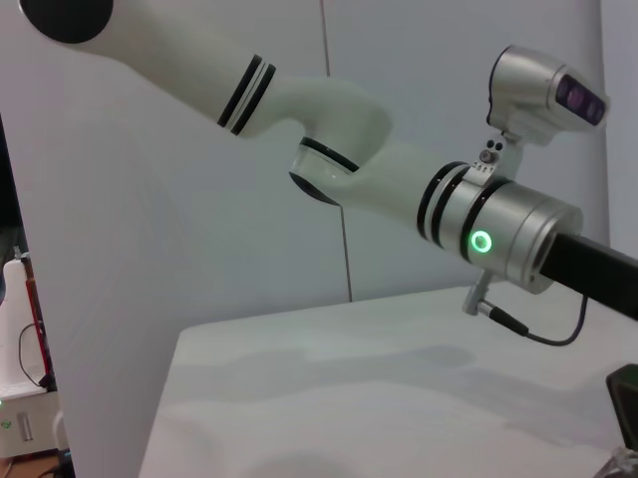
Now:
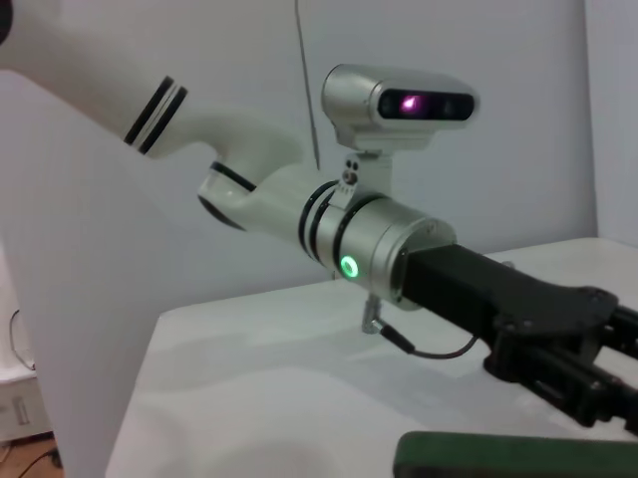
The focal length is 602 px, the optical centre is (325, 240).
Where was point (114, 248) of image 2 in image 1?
[140, 265]
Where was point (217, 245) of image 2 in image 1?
[240, 265]
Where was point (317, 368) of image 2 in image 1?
[343, 387]
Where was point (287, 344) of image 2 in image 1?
[311, 363]
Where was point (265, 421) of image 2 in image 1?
[296, 436]
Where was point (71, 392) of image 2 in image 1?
[90, 407]
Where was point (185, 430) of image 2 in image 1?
[219, 442]
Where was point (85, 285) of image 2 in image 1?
[110, 300]
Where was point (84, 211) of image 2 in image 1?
[113, 228]
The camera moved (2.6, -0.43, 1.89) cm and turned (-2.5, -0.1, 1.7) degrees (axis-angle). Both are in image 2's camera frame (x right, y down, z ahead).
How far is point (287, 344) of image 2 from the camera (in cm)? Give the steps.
In image 1: (311, 363)
Lens distortion: small
Corrected for the turn = (311, 363) rotated by (2.5, 0.1, -1.7) degrees = (315, 336)
Parallax in x = 315 − 287 = 28 px
Pixels from centre = 315 − 325 = -10 px
Depth = (focal length × move right − pixels from centre × move ahead) / parallax = (602 × 2.6 − (-10) × 1.89) / 28 = (1565.2 − (-18.9)) / 28 = 1584.1 / 28 = 56.6 cm
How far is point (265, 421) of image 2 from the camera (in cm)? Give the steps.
In image 1: (296, 436)
Lens distortion: small
Corrected for the turn = (296, 436) rotated by (2.5, 0.1, -1.7) degrees = (303, 408)
Parallax in x = 303 − 265 = 38 px
Pixels from centre = 303 − 325 = -22 px
Depth = (focal length × move right − pixels from centre × move ahead) / parallax = (602 × 2.6 − (-22) × 1.89) / 38 = (1565.2 − (-41.58)) / 38 = 1606.78 / 38 = 42.3 cm
